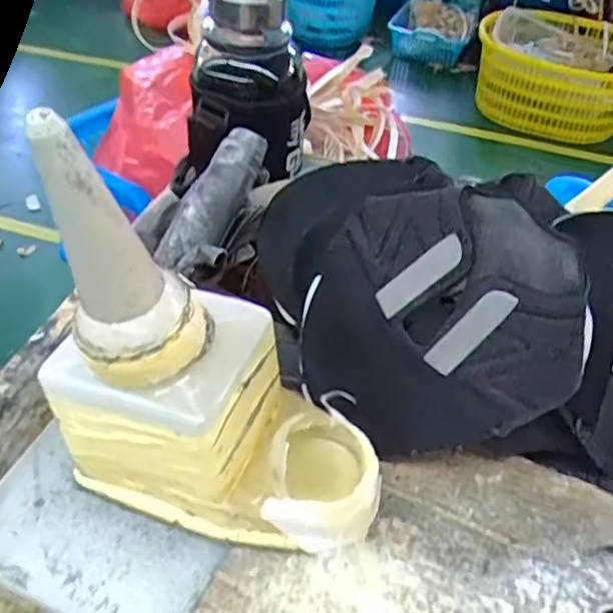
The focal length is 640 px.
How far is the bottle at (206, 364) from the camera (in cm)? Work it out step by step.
Edges: (27, 138), (379, 474)
Actual span: about 28.4 cm
Span in the image = sqrt((379 - 27)^2 + (474 - 138)^2) = 487 px
Depth = focal length * actual span / span in the image = 640 * 28.4 / 487 = 37.3 cm
